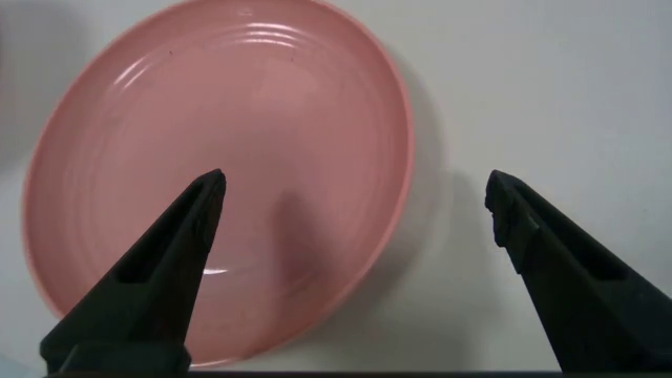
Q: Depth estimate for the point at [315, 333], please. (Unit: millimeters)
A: The depth is 134 mm.
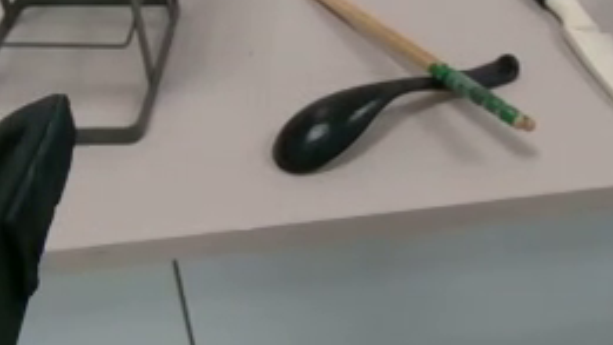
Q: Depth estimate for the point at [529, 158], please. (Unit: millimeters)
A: The depth is 418 mm.
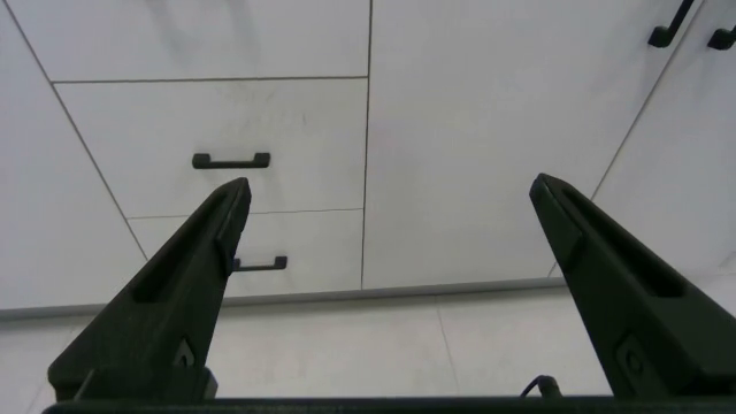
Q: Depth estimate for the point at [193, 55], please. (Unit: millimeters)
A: The depth is 434 mm.
